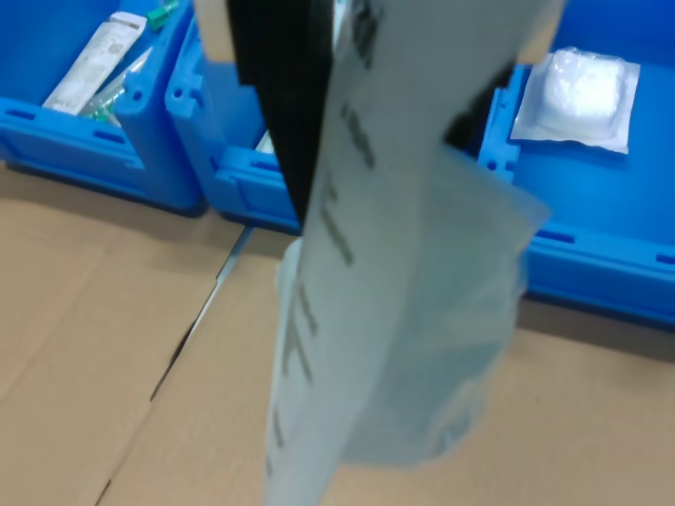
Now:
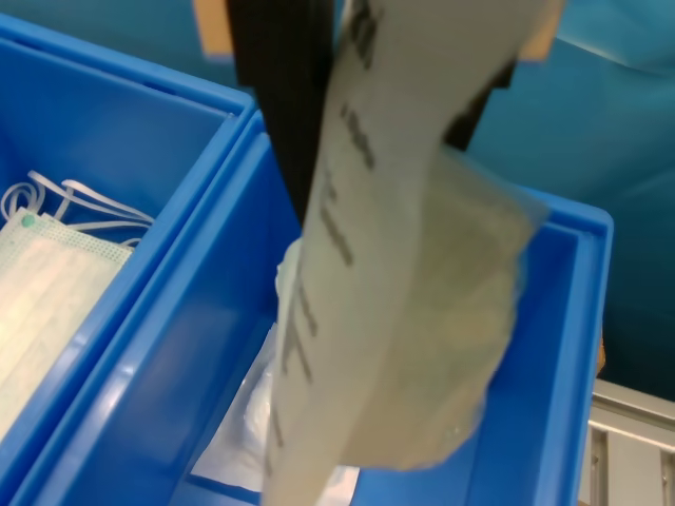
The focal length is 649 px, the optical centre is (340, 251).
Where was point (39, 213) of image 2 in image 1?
out of view
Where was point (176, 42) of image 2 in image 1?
out of view
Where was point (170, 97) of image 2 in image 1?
out of view
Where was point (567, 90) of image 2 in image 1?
out of view
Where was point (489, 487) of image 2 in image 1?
out of view
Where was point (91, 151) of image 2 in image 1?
out of view
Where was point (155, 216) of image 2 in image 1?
out of view
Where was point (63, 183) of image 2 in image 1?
out of view
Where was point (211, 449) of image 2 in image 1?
[518, 126]
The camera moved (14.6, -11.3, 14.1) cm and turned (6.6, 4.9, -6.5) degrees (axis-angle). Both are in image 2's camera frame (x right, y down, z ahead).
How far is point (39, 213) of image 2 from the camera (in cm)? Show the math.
Match in image 1: out of view, so can't triangulate
Estimated depth: about 37.2 cm
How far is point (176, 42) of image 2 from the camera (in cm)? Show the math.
Match in image 1: out of view, so can't triangulate
Estimated depth: about 45.5 cm
